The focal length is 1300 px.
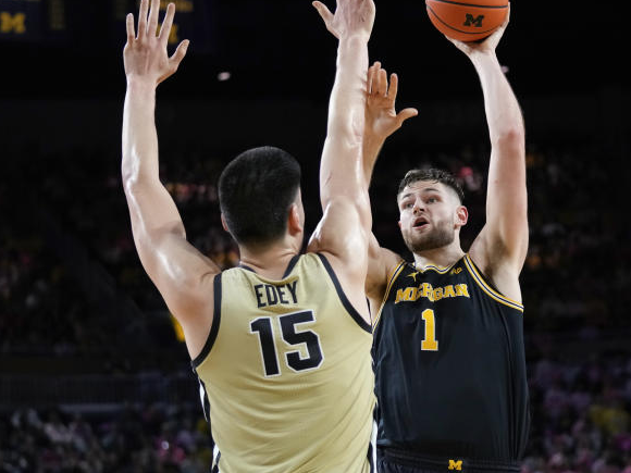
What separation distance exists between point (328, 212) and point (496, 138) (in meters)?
1.68

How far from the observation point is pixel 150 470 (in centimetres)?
1799

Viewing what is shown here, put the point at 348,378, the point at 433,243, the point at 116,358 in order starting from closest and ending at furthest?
the point at 348,378 → the point at 433,243 → the point at 116,358

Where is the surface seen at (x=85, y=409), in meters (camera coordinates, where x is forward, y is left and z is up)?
(20.83, 3.64, -2.74)

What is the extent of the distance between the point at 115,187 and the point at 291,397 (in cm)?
2330

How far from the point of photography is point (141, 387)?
69.6 feet

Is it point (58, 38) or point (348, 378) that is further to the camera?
point (58, 38)

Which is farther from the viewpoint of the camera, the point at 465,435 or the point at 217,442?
the point at 465,435

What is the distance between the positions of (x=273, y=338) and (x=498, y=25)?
2.75 meters

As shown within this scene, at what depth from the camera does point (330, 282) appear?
3.96 metres

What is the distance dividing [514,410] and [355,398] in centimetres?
178

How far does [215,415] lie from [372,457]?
1.77 feet

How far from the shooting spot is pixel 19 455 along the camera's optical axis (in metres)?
18.0

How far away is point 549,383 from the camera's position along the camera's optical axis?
21.1 meters

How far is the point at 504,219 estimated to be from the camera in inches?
223

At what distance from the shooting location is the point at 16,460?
17880mm

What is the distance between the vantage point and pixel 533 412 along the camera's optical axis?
20.2 metres

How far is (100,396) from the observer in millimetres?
21135

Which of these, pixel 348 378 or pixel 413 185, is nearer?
pixel 348 378

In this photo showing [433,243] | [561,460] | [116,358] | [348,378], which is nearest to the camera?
[348,378]

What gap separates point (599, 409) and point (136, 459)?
6920 millimetres

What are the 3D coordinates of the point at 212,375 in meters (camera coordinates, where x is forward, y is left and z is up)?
(3.93, 0.31, -0.42)

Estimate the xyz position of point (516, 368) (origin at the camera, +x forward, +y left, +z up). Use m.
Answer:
(5.59, -0.87, -0.57)
